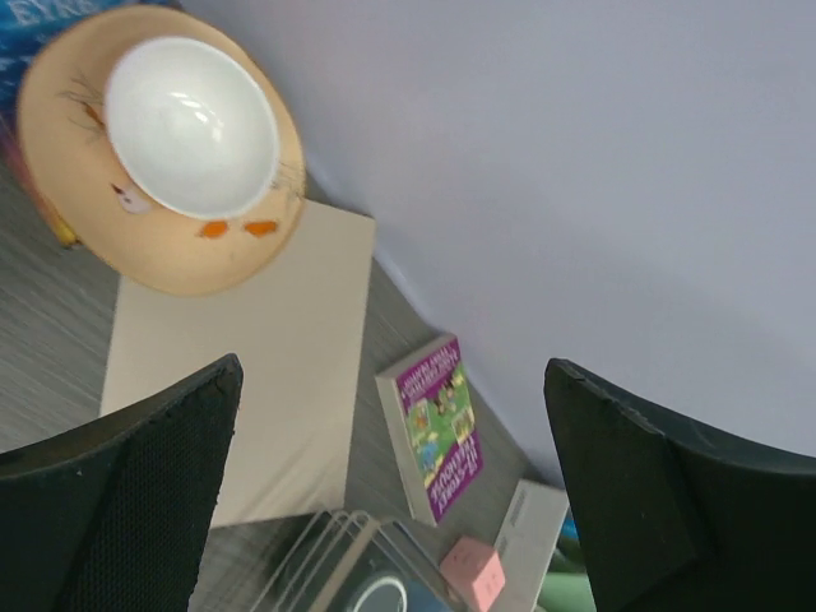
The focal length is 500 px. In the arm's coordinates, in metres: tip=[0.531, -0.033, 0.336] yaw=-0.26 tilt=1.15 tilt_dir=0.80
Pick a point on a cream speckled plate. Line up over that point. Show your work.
Cream speckled plate: at (174, 254)
Going straight down, the gripper lands at: (80, 345)
Offset right in the image ~ 0.049 m
Offset up in the image ~ 0.068 m
Image right, in the arm's axes = (cos(yaw), sin(yaw)) = (cos(-0.26), sin(-0.26)) = (0.966, -0.257)
Image up, in the arm's axes = (-sin(yaw), cos(yaw)) = (0.257, 0.966)
Move = offset right * image right + offset up * image up = 0.049 * (0.966, -0.257) + 0.068 * (0.257, 0.966) = (0.065, 0.053) m
New position = tip + move = (0.531, -0.033) + (0.065, 0.053) = (0.596, 0.020) m
Length of the move = sqrt(0.065**2 + 0.053**2) = 0.084 m
Lined up to begin with (within 0.02 m)? 0.084 >= 0.02, so no
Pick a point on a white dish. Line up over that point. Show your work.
White dish: at (188, 117)
Going straight down, the gripper lands at: (80, 345)
Offset right in the image ~ 0.036 m
Offset up in the image ~ 0.153 m
Image right, in the arm's axes = (cos(yaw), sin(yaw)) = (cos(-0.26), sin(-0.26)) = (0.966, -0.257)
Image up, in the arm's axes = (-sin(yaw), cos(yaw)) = (0.257, 0.966)
Move = offset right * image right + offset up * image up = 0.036 * (0.966, -0.257) + 0.153 * (0.257, 0.966) = (0.074, 0.139) m
New position = tip + move = (0.531, -0.033) + (0.074, 0.139) = (0.605, 0.106) m
Length of the move = sqrt(0.074**2 + 0.139**2) = 0.157 m
Lined up to begin with (within 0.02 m)? 0.157 >= 0.02, so no
